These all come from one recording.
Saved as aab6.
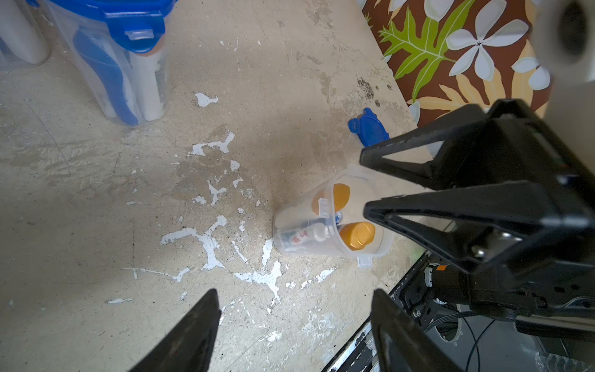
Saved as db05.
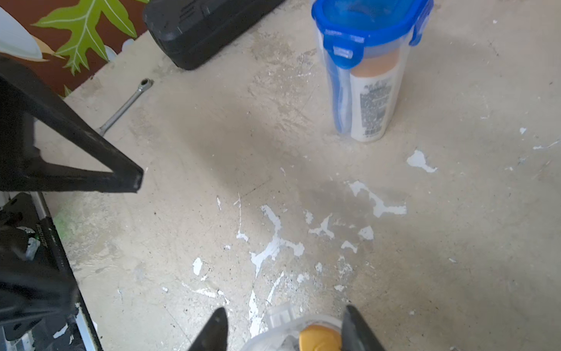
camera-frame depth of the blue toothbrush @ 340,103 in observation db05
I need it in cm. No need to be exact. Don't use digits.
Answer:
twenty-seven centimetres
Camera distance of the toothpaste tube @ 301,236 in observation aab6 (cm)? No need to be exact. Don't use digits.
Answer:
twenty-two centimetres
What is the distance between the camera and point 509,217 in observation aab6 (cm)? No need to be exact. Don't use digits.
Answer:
ten centimetres
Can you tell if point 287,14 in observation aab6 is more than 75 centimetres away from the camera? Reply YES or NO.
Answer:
NO
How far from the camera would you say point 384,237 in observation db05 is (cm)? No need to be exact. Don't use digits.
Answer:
twenty-seven centimetres
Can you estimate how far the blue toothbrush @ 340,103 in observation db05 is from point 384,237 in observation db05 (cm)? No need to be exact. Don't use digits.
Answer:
fourteen centimetres
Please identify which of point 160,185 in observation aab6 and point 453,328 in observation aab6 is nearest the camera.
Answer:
point 160,185 in observation aab6
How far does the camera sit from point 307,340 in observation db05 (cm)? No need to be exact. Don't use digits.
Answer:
fourteen centimetres
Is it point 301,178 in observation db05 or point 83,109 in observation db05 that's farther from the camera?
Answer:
point 83,109 in observation db05
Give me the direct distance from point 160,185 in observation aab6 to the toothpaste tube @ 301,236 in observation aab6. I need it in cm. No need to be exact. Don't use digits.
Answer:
seventeen centimetres
